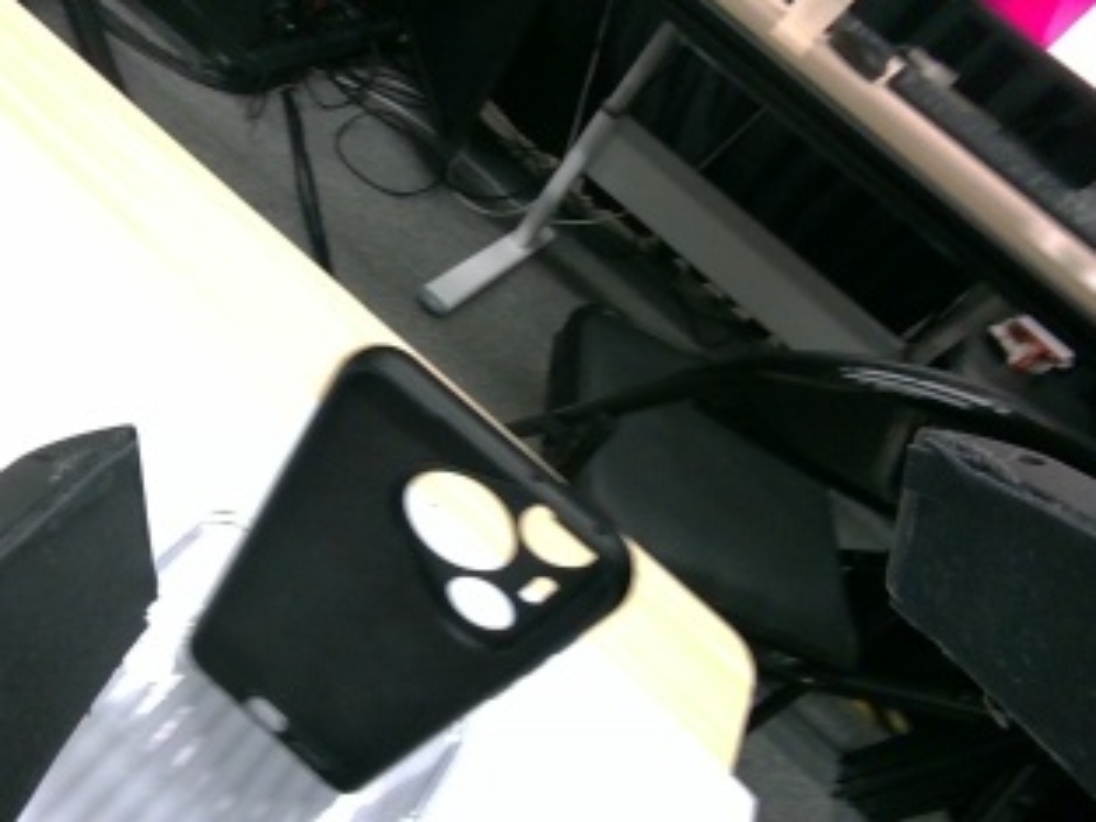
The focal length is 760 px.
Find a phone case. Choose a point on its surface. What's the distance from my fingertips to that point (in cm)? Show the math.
Where the fingertips would meet: pixel (510, 445), depth ≈ 11.2 cm
Phone case: pixel (365, 631), depth ≈ 20.7 cm
Ahead = object depth - fingertip depth = 20.7 - 11.2 = 9.5 cm
Right of the fingertips ≈ -3.2 cm
Down from the fingertips ≈ 5.6 cm
Total distance = √(ahead² + right² + down²) = √(9.5² + (-3.2)² + 5.6²) = 11.5 cm
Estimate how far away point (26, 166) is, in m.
0.372
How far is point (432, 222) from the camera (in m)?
1.699
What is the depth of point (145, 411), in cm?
32.1
